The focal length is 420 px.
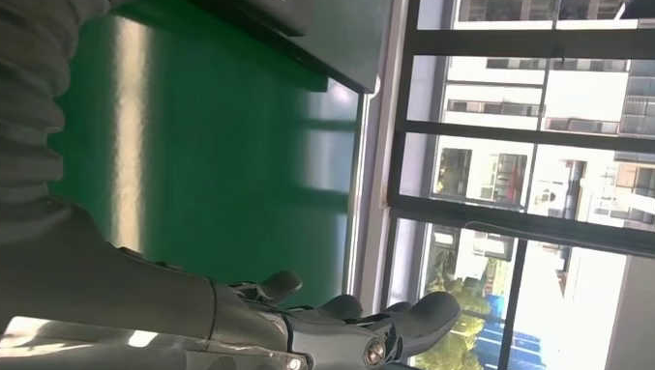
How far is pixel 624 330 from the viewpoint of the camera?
2.485m

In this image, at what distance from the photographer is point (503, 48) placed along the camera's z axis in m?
2.665

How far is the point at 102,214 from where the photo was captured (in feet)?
1.292

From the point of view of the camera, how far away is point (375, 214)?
2932mm

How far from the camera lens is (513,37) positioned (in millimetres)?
2624

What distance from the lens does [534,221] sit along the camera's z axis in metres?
2.671

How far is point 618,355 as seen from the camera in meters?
2.498

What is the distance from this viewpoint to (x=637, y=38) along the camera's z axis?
7.471 ft

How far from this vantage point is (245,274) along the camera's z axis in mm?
605

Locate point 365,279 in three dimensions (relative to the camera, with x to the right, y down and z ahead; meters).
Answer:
(0.274, 0.683, 2.967)
